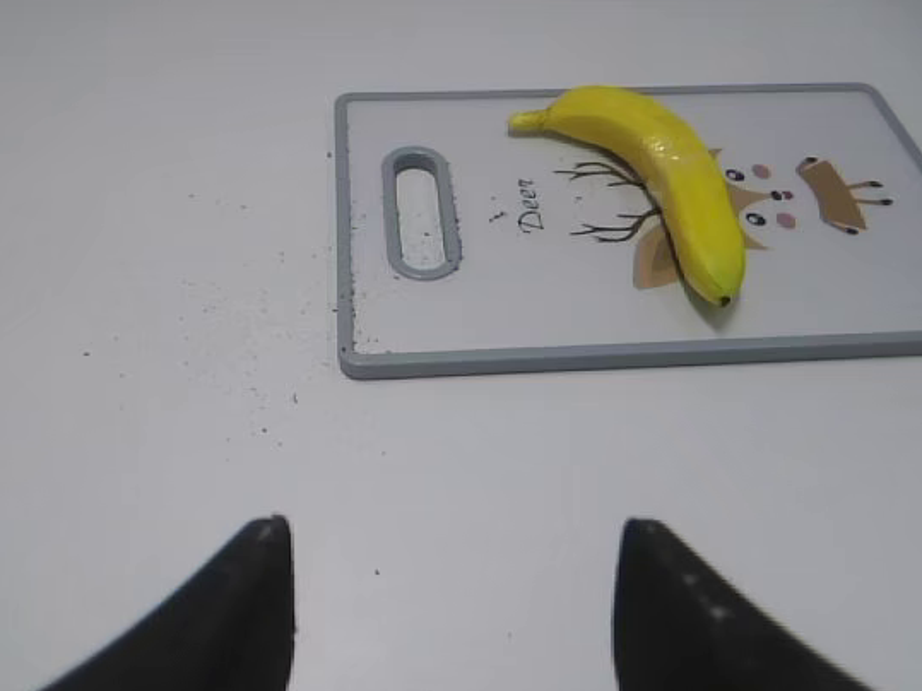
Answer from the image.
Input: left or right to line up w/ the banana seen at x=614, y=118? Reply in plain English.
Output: To center on the banana seen at x=614, y=118, the arm must translate right.
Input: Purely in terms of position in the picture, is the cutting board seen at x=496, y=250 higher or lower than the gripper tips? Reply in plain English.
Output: In the picture, the cutting board seen at x=496, y=250 appears higher than the gripper tips.
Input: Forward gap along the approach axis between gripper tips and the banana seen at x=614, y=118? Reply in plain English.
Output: The banana seen at x=614, y=118 lies ahead of the gripper tips, along the gripper axis, by 40.6 cm.
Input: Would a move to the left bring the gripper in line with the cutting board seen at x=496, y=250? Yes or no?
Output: no
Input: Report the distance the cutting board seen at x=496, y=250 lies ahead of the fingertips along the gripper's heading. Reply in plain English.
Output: Along the tool axis, the cutting board seen at x=496, y=250 sits beyond the tool tip by 35.3 cm.
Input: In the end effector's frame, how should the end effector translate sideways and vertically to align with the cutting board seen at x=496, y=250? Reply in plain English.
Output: The alignment correction needed for the cutting board seen at x=496, y=250 in the gripper's own frame is 2.8 cm to the right and 3.3 cm down.
